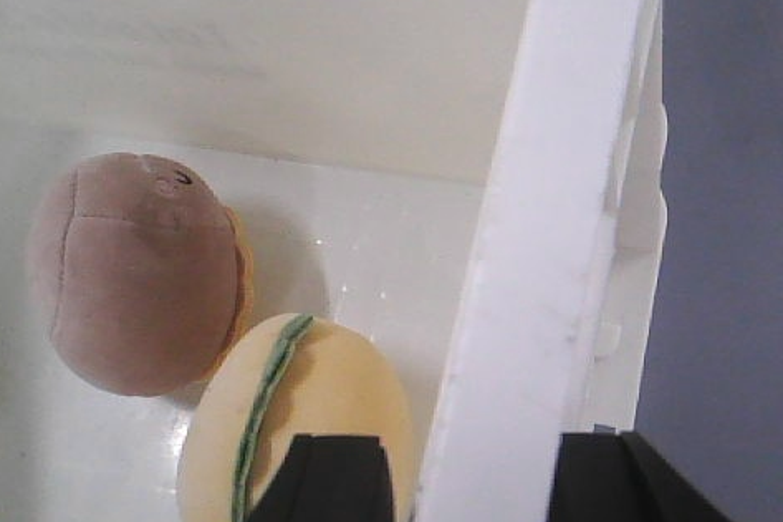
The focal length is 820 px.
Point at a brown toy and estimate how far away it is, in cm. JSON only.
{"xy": [139, 259], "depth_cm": 29.5}
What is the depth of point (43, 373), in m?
0.376
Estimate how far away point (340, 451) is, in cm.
10.3
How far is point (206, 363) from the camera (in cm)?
28.1
